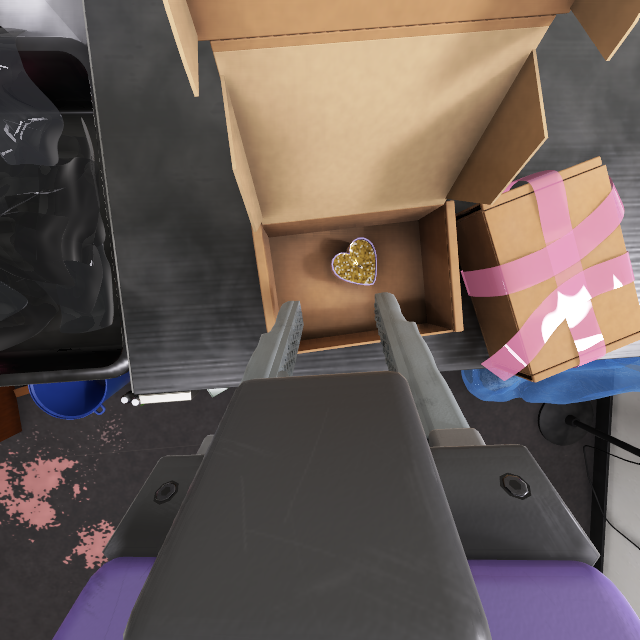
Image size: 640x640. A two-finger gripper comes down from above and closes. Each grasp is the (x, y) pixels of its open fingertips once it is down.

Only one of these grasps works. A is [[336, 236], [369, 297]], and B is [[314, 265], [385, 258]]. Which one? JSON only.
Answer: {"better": "B", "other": "blocked"}

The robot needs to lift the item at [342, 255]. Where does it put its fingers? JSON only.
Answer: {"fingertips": [[321, 264], [378, 260]]}

